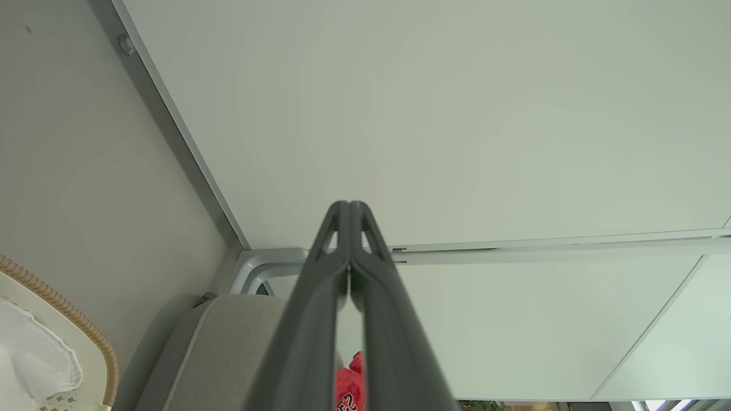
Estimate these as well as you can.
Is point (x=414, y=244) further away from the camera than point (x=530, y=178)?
Yes
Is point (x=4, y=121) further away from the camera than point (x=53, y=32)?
No
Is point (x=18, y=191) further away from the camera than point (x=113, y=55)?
No
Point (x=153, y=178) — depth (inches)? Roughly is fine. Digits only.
27
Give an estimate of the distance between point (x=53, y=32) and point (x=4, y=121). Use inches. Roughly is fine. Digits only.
7
